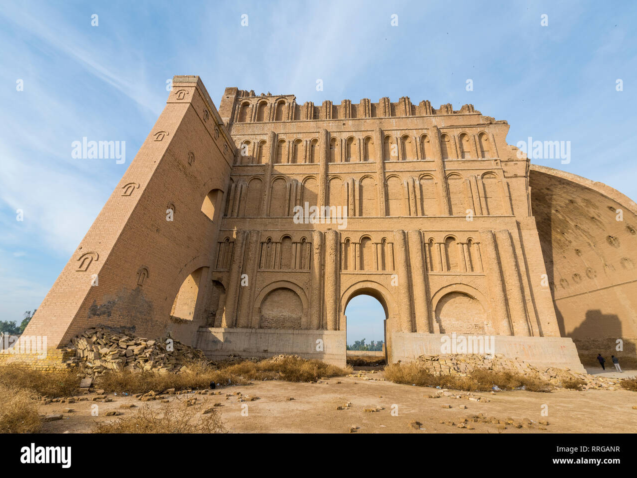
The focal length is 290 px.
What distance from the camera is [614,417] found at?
21.2ft

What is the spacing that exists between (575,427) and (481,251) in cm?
1340

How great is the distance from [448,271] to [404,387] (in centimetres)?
887

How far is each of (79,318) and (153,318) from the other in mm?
3861

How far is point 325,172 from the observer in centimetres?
2071

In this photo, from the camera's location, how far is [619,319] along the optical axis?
64.4 feet

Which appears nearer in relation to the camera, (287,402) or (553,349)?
(287,402)

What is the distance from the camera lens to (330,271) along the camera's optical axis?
57.4 ft

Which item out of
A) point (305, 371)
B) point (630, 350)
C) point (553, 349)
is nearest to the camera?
point (305, 371)

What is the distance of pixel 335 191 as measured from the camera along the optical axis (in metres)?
20.4

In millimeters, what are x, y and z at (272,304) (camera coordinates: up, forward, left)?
(-3998, 17660, 2796)

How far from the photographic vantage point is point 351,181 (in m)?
20.1

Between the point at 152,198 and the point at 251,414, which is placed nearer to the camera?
the point at 251,414

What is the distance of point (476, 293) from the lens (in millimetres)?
16662

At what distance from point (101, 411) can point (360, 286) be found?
44.4 ft

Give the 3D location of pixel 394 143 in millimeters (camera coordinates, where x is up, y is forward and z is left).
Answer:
(7108, 21447, -5679)

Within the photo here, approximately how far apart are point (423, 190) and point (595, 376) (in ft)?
42.5

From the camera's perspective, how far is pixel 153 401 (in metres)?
6.77

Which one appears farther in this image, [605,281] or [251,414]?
[605,281]

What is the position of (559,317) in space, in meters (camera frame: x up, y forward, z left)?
(-6.59, 24.16, -20.21)

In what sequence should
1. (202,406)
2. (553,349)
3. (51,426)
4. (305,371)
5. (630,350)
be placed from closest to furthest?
(51,426), (202,406), (305,371), (553,349), (630,350)

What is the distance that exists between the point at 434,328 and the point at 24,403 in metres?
16.2

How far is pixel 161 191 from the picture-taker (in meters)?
13.3
